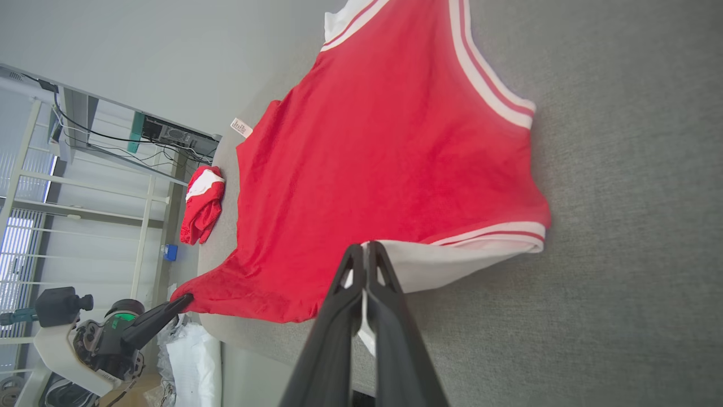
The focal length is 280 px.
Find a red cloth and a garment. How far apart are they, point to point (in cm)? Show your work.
Red cloth: pixel (201, 198), depth: about 55.1 cm
Garment: pixel (385, 156), depth: about 23.4 cm
Gap in the image plane: about 33.3 cm
Depth gap = 55.1 - 23.4 = 31.7 cm
Straight-line distance = sqrt(gap in the image plane^2 + depth gap^2) = sqrt(33.3^2 + 31.7^2) = 46.0 cm
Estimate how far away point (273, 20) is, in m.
0.70
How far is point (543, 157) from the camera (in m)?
0.15
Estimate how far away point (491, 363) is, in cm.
15.8
